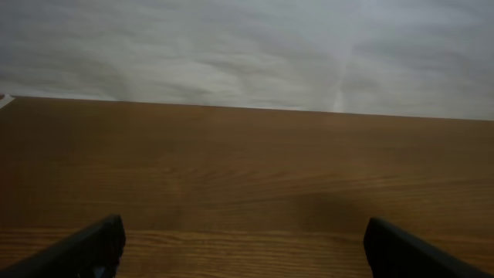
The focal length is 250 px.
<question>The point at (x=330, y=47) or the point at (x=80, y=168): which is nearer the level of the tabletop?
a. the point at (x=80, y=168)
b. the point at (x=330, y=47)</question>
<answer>a.</answer>
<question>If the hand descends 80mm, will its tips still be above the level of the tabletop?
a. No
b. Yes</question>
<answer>b.</answer>
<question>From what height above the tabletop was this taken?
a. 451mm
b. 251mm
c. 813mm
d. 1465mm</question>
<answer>b.</answer>
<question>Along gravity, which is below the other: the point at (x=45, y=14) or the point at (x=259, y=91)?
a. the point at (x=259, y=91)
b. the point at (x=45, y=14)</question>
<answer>a.</answer>
